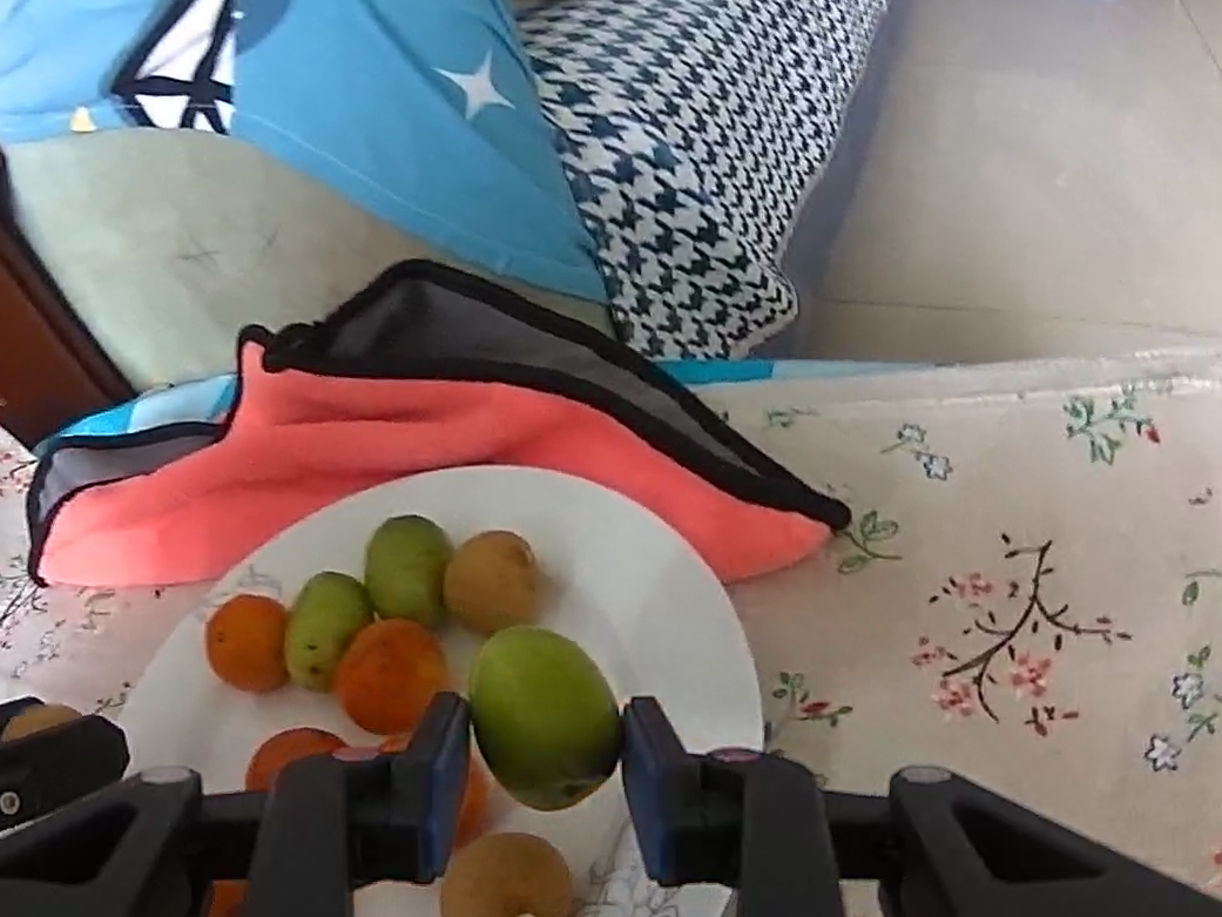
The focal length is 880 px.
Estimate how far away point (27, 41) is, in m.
0.300
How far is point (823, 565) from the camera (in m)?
0.229
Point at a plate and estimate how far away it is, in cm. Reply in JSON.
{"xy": [670, 567], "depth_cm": 22.7}
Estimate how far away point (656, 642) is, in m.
0.216
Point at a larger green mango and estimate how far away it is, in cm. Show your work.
Position in the image: (547, 714)
Endpoints: (501, 631), (584, 797)
Size in pixels = sqrt((584 - 501)^2 + (797 - 631)^2) = 186 px
Physical size: about 3.0 cm
Depth = focal length * physical size / size in pixels = 880 * 3.0 / 186 = 14.2 cm
